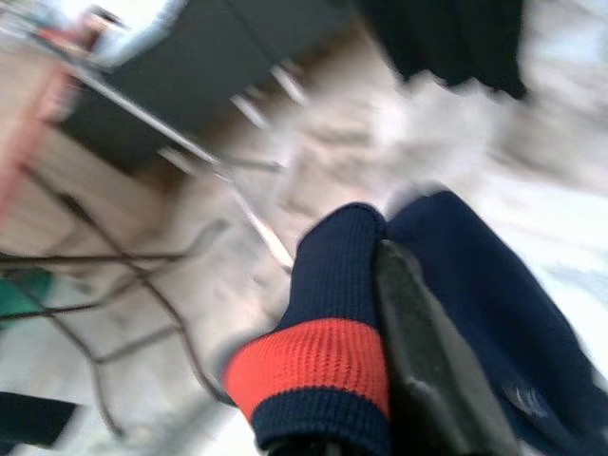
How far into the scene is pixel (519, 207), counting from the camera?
Roughly 0.836 m

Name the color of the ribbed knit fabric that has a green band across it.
Navy, but the band is red.

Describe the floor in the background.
Pale, mottled, light-colored floor.

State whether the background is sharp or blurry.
The background is blurry.

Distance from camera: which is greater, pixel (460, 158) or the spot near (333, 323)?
Pixel (460, 158)

